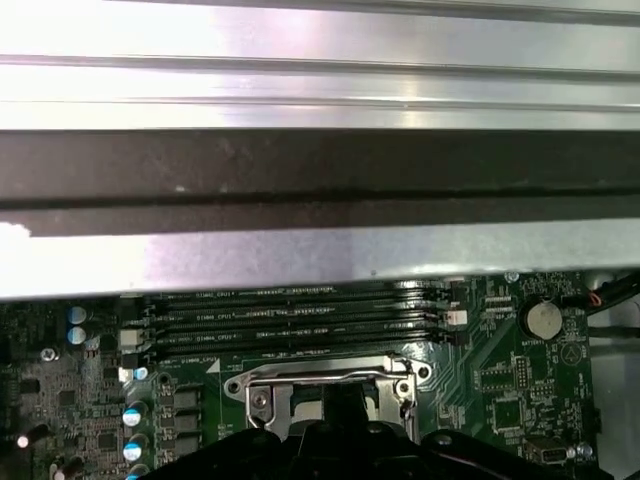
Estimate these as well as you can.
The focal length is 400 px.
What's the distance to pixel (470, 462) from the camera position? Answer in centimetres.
Around 9.9 cm.
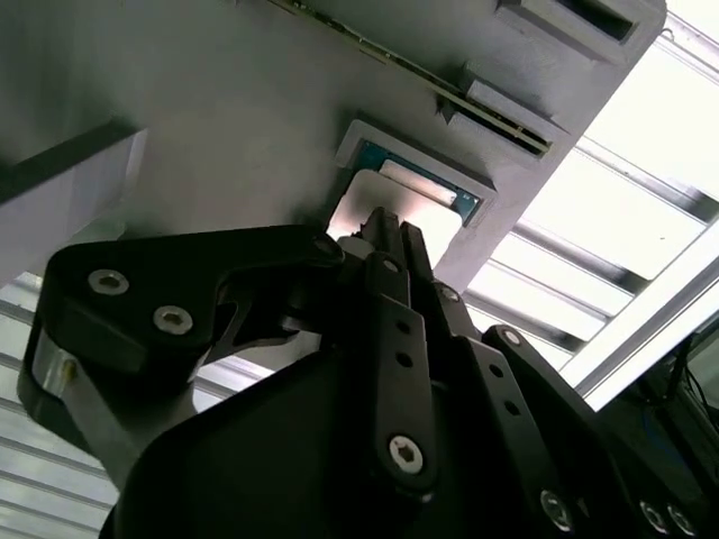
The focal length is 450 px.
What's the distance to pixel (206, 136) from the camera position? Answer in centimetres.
Around 16.6 cm.
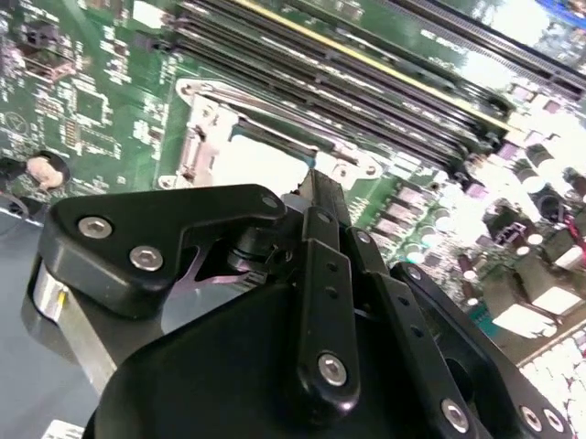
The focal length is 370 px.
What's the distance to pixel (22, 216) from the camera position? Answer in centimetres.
Around 22.2 cm.
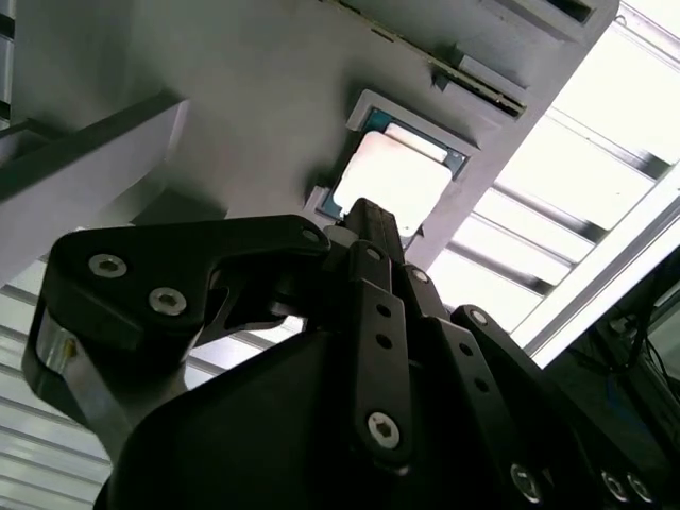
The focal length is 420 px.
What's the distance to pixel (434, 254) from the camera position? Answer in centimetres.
Around 22.3 cm.
